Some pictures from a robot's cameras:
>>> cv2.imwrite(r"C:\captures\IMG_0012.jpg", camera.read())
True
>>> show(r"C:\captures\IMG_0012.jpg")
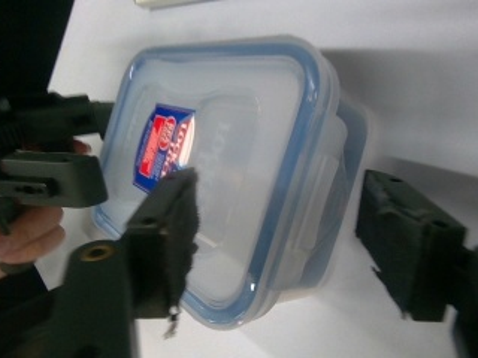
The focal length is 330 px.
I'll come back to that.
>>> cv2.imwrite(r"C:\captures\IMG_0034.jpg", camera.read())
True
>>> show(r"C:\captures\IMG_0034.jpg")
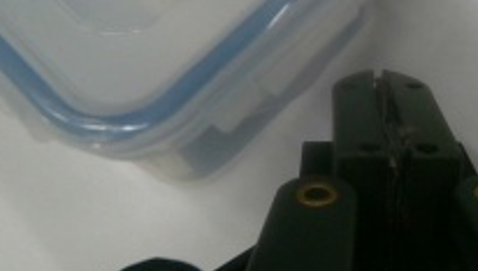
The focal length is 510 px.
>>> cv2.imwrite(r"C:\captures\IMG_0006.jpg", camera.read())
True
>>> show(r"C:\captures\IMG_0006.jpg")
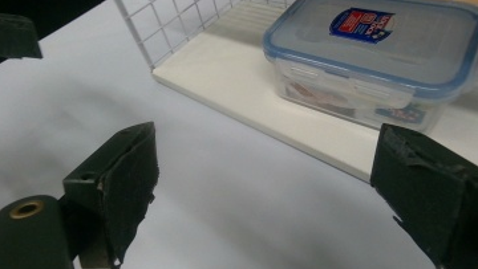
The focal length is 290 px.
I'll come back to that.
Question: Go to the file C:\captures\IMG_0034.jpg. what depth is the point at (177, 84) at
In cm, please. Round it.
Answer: 10 cm

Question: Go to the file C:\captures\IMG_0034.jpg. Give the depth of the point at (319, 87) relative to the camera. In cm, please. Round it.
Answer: 14 cm

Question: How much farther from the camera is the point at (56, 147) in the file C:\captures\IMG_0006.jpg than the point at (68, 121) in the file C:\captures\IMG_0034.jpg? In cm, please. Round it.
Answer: 17 cm

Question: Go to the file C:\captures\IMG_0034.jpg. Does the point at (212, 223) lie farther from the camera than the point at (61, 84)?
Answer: yes

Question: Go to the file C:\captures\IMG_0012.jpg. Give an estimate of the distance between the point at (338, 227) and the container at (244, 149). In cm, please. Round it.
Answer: 5 cm

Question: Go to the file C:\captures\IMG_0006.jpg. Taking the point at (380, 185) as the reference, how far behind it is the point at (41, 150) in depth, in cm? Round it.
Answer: 17 cm

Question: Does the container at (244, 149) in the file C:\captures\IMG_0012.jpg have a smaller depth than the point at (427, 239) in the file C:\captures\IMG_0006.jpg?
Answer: no

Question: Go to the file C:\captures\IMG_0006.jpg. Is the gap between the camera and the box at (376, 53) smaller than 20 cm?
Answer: yes

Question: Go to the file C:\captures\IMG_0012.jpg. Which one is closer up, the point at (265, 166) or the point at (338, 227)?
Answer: the point at (265, 166)

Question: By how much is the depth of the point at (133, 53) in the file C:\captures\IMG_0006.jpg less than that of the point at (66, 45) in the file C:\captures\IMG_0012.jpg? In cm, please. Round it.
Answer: 10 cm

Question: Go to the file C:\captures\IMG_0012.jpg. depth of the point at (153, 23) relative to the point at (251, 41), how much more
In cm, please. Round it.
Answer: 16 cm

